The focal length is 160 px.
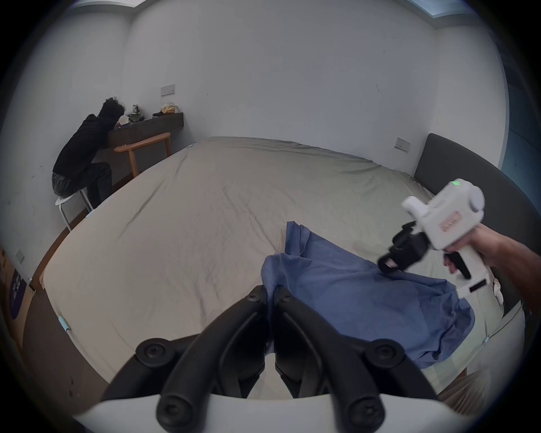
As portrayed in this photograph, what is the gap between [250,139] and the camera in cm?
117.3

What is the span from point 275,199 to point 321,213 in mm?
152

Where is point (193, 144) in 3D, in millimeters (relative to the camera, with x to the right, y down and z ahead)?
(-556, -525, 1002)

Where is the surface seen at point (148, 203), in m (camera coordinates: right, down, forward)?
(-0.404, -0.046, 0.430)

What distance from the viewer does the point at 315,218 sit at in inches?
17.76

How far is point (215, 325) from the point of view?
0.198 ft

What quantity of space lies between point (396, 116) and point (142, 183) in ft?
5.881

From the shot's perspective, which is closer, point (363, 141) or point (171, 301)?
point (171, 301)

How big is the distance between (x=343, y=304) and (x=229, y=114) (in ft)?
4.613

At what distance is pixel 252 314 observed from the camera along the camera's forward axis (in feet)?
0.241

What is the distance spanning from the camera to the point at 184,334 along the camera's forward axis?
187 mm

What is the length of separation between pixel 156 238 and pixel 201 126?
1.257 meters

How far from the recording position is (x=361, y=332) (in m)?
0.193

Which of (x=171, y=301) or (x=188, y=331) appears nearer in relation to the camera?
(x=188, y=331)

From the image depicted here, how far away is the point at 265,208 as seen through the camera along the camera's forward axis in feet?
1.522

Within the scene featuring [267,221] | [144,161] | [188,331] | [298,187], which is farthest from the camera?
[144,161]

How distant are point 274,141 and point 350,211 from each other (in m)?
0.923

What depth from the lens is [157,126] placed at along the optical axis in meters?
0.875

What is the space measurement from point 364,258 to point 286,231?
206 mm

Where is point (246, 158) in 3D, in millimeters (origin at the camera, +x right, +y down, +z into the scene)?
(-125, -301, 786)

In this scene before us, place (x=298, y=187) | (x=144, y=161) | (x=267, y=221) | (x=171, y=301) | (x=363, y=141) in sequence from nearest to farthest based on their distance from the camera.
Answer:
(x=171, y=301)
(x=267, y=221)
(x=298, y=187)
(x=144, y=161)
(x=363, y=141)

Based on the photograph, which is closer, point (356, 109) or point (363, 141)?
point (356, 109)

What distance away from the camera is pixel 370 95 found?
33.68 inches
